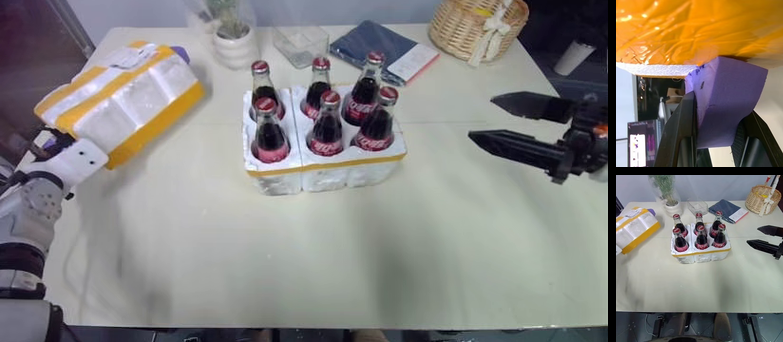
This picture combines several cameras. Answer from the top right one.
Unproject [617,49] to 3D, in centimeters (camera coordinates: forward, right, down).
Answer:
(6.2, -3.8, -1.6)

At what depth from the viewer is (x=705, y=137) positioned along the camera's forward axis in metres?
0.070

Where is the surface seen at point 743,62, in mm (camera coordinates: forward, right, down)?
(60, 19, -9)

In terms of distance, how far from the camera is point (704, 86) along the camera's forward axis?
0.069 meters

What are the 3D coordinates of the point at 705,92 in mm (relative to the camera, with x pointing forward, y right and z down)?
(66, 3, 5)

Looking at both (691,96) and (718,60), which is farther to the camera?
(691,96)

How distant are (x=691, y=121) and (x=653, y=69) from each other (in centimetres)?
4.7

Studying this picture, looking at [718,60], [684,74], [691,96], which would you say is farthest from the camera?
[684,74]

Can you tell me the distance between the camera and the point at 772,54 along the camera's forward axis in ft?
0.204

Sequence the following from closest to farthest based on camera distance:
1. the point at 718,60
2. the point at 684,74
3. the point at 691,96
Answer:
the point at 718,60
the point at 691,96
the point at 684,74

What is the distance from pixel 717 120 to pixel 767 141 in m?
0.024

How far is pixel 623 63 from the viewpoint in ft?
0.250

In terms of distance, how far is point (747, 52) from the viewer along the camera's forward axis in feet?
0.193

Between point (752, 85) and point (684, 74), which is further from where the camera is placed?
point (684, 74)

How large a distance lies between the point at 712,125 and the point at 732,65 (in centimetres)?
3.1

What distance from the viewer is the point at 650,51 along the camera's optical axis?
2.50 inches

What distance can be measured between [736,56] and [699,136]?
0.142ft

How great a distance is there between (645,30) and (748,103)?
54 mm

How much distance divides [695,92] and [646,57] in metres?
0.034

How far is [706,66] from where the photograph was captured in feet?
0.224

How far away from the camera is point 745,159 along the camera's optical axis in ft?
0.221

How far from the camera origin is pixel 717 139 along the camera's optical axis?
0.238ft
